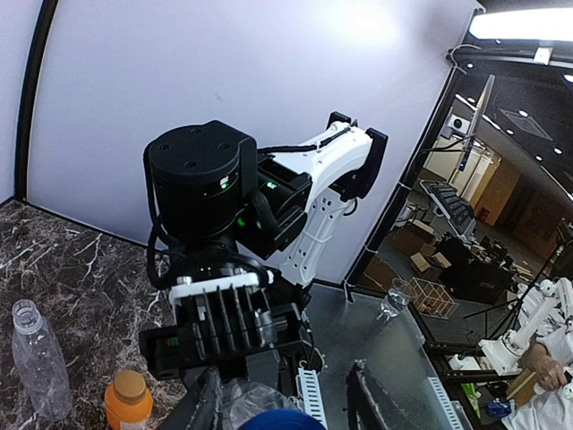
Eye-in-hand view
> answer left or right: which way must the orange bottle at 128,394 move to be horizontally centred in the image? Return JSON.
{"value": "right"}
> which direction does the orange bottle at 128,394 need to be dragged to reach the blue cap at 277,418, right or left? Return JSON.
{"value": "right"}
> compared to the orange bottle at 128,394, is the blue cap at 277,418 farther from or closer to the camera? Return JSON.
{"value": "closer"}
